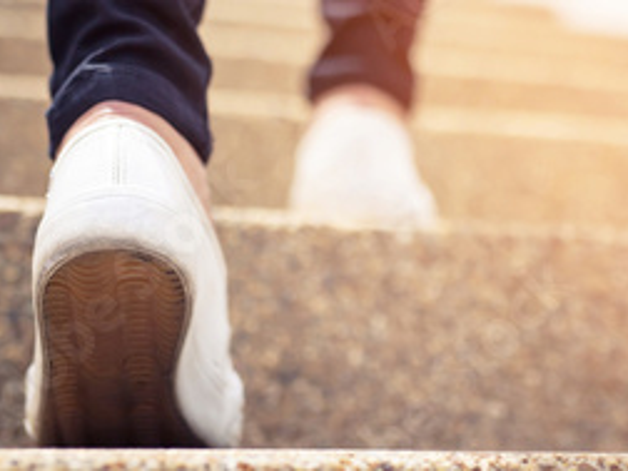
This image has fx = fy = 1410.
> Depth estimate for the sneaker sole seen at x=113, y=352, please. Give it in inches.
27.2
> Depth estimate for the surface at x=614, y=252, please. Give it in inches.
39.3
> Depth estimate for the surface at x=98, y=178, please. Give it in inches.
26.4
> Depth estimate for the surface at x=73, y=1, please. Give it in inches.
29.9
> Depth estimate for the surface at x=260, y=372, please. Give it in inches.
35.9
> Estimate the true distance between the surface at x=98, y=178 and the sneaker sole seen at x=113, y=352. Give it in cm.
8.7
